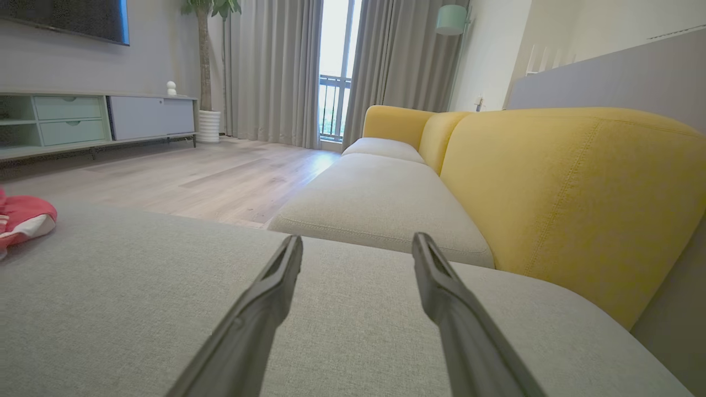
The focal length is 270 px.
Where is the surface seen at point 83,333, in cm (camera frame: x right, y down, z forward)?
(-24.6, 10.3, 23.5)

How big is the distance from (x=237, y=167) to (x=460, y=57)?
2.748 metres

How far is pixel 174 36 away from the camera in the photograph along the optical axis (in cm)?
272.7

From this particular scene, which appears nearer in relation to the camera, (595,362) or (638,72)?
(595,362)

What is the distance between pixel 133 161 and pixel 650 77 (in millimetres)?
2902

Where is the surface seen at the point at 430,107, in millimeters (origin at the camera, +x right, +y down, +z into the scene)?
(972, -1433, 3423)

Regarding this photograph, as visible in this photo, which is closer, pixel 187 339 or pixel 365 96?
pixel 187 339

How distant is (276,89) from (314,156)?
118.7 cm

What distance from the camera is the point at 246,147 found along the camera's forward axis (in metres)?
3.205

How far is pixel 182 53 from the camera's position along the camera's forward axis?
9.417 feet

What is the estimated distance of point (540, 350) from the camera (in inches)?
11.76

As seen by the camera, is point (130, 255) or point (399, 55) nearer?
point (130, 255)

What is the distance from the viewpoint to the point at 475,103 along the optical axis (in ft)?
7.072

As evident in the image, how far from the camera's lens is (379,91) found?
3.432 meters

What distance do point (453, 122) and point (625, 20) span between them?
830 mm

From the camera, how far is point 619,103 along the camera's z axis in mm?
774

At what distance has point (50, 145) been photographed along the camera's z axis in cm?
157.8
